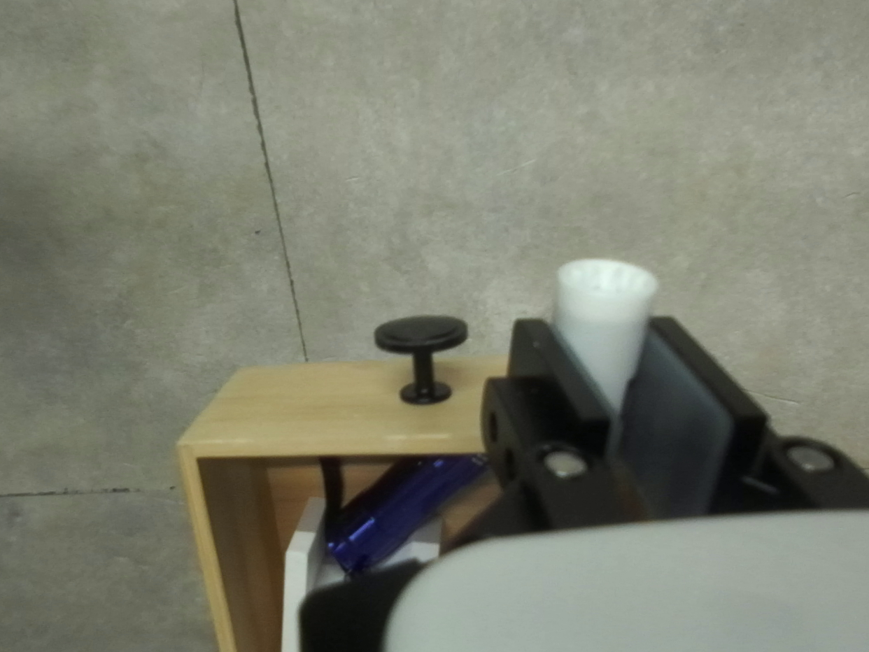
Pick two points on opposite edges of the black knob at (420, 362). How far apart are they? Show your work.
Physical span ≈ 2.9 cm
Opposite edges: (420, 316), (420, 404)
Span in the image = 404 - 316 = 88 px
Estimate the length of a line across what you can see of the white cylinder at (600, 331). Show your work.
Physical span ≈ 1.8 cm
Opposite edges: (553, 319), (642, 343)
Span in the image = sqrt((642 - 553)^2 + (343 - 319)^2) = 92 px
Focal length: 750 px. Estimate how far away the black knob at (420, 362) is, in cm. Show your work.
Depth = focal length * physical span / span in the image = 750 * 2.9 / 88 = 24.7 cm
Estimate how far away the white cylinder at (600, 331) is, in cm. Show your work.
Depth = focal length * physical span / span in the image = 750 * 1.8 / 92 = 14.7 cm
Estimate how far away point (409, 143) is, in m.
0.332
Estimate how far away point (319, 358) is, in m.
0.390
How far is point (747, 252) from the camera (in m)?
0.322
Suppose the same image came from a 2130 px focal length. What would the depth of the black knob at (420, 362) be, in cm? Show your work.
Depth = focal length * physical span / span in the image = 2130 * 2.9 / 88 = 70.2 cm
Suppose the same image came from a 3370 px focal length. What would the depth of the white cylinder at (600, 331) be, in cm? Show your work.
Depth = focal length * physical span / span in the image = 3370 * 1.8 / 92 = 65.9 cm
